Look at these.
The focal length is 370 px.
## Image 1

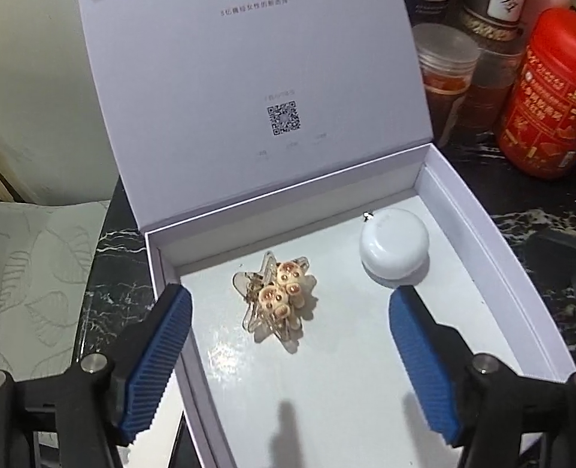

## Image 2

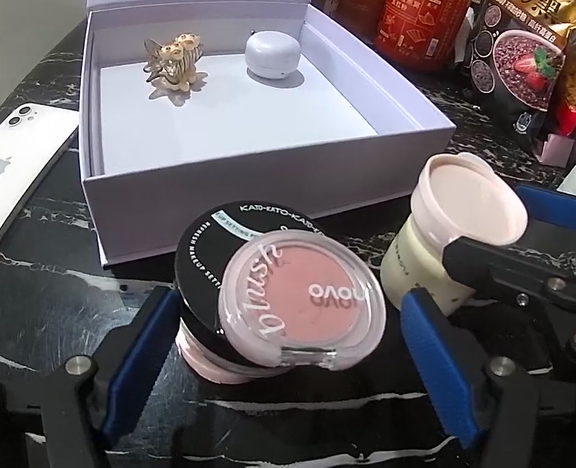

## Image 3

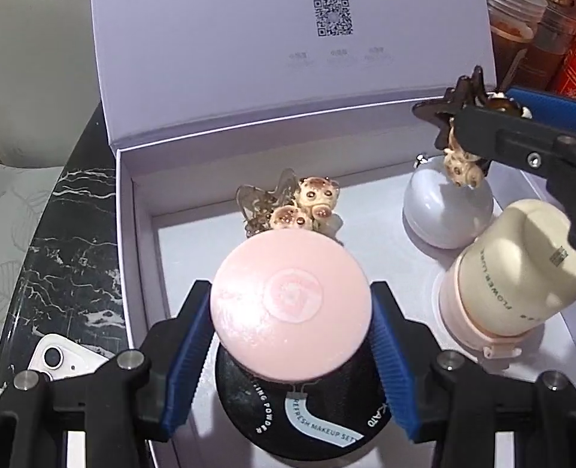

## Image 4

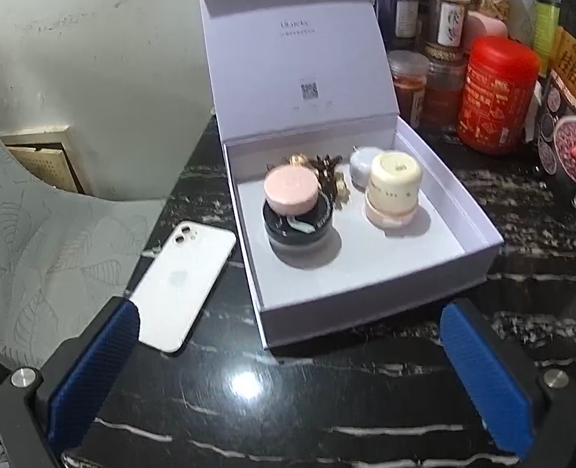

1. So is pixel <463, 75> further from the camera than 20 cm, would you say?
yes
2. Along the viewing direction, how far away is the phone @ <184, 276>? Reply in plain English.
About 34.7 cm.
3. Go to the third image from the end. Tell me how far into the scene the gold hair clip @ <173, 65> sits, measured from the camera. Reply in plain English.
Roughly 25.3 cm from the viewpoint.
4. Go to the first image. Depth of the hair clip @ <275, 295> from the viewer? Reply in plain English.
The camera is 22.5 cm from the hair clip @ <275, 295>.
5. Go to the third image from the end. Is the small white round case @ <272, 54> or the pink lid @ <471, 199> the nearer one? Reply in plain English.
That's the pink lid.
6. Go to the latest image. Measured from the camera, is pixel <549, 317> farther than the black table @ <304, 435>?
yes
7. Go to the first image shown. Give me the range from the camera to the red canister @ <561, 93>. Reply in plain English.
22.7 cm.
